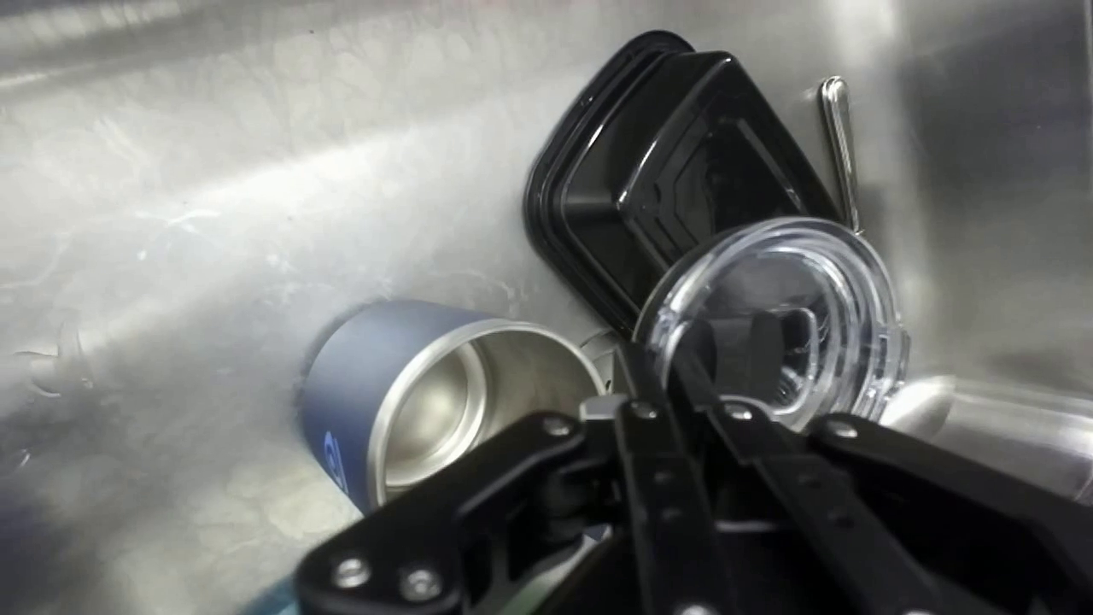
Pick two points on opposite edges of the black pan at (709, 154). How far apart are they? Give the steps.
True size ≈ 14.1 cm
Edge pixels: (541, 257), (771, 109)
Apparent size = √((771 − 541)² + (257 − 109)²) = 274 px
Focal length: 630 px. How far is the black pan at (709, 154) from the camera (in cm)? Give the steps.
Depth = focal length × true size ÷ apparent size = 630 × 14.1 ÷ 274 = 32.4 cm
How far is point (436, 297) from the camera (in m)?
0.295
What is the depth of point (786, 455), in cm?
10.5
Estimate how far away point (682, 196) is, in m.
0.305
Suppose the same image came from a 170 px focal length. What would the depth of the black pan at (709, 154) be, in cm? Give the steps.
Depth = focal length × true size ÷ apparent size = 170 × 14.1 ÷ 274 = 8.7 cm
